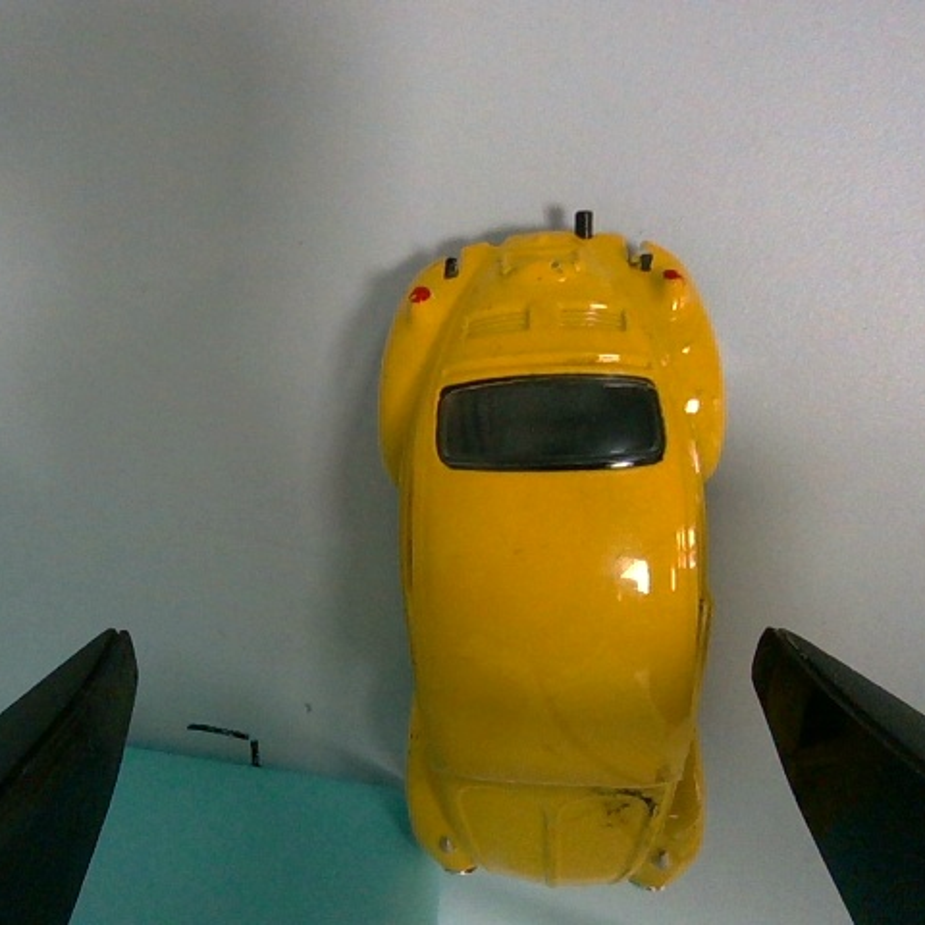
required jaw opening for the toy:
3.4cm.
the toy maximum length:
8.3cm.
